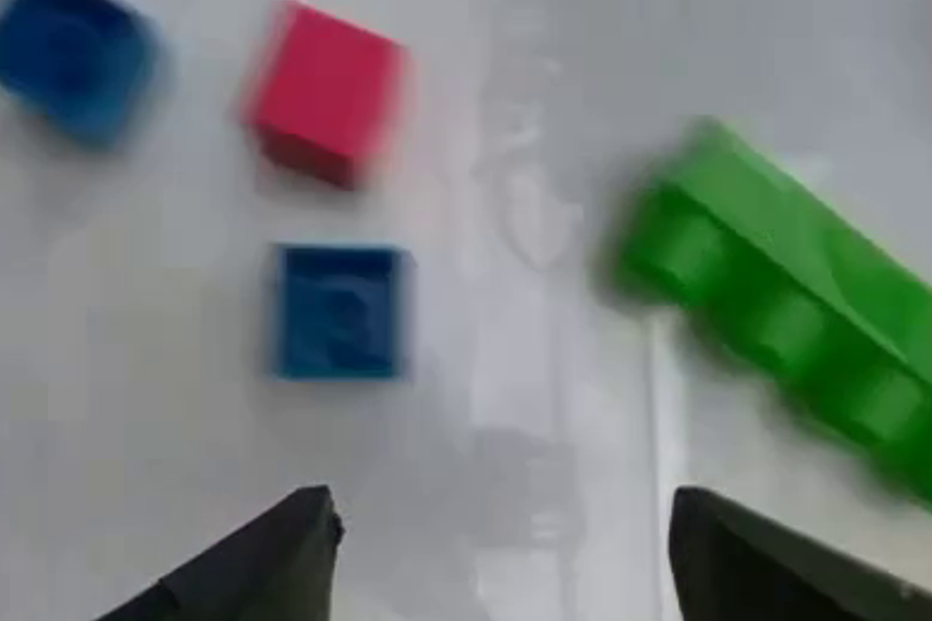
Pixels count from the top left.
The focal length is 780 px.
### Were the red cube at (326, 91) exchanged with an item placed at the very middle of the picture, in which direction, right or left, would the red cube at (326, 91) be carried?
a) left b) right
b)

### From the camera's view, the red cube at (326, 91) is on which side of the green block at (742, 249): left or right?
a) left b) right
a)

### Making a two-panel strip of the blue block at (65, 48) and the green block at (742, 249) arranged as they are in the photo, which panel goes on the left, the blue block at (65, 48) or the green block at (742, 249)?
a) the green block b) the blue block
b)

